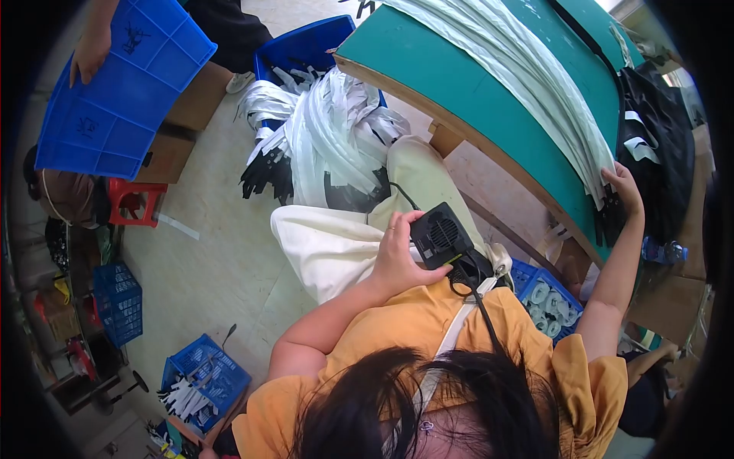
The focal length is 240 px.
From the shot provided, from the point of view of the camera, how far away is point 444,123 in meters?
0.384

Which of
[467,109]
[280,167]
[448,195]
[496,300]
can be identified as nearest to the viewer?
[496,300]

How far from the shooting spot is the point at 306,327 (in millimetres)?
335

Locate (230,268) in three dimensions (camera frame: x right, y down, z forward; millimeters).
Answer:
(-759, 206, 1147)

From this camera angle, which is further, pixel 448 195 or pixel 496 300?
pixel 448 195

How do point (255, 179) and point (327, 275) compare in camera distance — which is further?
point (255, 179)

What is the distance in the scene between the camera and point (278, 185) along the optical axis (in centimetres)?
67.3

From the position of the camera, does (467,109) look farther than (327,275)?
No

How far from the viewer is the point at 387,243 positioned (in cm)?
32.8

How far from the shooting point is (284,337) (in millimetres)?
333

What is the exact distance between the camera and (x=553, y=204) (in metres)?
0.354

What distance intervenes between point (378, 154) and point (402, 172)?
151 mm

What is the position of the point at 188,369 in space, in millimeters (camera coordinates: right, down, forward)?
(-1036, 803, 885)

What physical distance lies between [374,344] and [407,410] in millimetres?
79

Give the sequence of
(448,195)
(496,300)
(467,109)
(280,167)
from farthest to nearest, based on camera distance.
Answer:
(280,167)
(448,195)
(467,109)
(496,300)

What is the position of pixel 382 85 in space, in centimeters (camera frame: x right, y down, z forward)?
(3.1, -26.5, 36.5)

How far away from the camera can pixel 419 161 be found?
0.482 m

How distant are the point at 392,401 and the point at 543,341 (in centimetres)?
17.6

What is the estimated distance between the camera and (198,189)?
44.19 inches

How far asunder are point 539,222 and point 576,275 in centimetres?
37.2

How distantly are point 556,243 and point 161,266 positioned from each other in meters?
2.661

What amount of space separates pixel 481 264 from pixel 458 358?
220mm

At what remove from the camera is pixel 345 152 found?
0.559 meters
